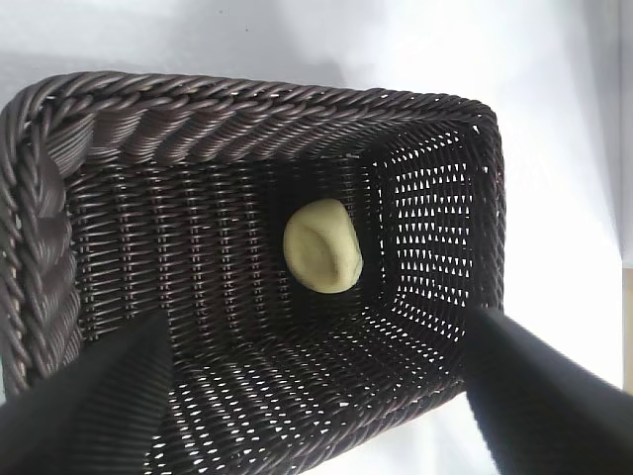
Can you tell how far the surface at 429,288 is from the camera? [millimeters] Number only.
347

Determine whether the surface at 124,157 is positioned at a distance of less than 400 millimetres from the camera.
Yes.

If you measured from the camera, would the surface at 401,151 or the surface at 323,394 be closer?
surface at 323,394

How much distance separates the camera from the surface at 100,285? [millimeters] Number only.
266

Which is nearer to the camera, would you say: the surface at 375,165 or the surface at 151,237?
surface at 151,237

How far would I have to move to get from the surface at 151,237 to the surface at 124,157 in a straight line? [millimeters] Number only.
45

